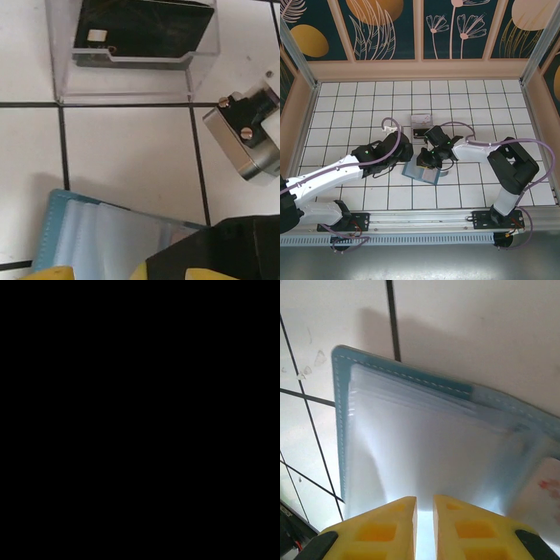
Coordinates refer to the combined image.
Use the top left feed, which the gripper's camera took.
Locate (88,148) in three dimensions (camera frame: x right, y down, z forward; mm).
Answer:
(-35, 6, 255)

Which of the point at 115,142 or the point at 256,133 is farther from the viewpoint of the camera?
the point at 115,142

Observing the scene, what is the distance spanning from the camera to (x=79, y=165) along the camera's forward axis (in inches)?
9.83

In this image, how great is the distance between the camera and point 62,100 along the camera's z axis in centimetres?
25.3

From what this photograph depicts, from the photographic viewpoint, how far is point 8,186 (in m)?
0.230

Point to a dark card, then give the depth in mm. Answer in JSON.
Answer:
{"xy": [142, 30], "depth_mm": 248}

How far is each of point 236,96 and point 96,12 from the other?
10.4cm

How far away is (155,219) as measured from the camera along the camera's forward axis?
256mm

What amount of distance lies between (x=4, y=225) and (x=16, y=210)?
1.1cm

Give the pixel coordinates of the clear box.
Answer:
[126, 83]

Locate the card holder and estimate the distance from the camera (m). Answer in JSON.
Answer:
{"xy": [93, 237], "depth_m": 0.236}

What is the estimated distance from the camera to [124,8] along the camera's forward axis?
0.232 metres

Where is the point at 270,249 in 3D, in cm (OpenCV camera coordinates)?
(4.6, 3.9, 13.5)

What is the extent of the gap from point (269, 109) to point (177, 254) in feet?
0.253

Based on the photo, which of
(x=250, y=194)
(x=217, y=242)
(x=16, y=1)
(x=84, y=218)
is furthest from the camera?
(x=250, y=194)

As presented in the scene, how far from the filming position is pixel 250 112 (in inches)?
6.78

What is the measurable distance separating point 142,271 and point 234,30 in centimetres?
22.7

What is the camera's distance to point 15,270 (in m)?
0.220

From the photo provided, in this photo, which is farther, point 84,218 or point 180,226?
point 180,226

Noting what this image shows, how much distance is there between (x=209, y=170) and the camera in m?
0.285
